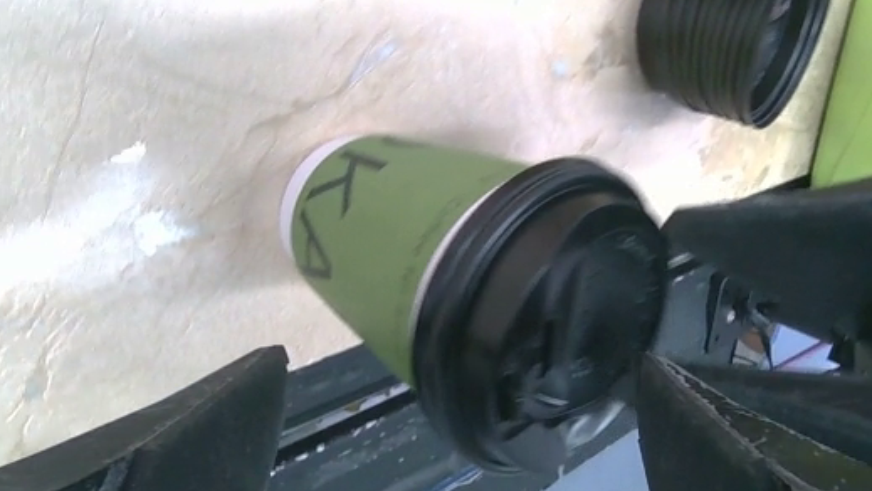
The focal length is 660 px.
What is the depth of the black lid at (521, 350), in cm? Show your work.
Real span ≈ 8.2 cm
Edge pixels: (469, 455), (609, 173)
Span in the image = √((609 − 469)² + (455 − 173)²) = 315 px
Depth = focal length × real span / span in the image = 660 × 8.2 / 315 = 17.2 cm
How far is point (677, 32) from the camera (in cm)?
31.4
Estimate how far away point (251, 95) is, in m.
0.213
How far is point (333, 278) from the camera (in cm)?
20.0
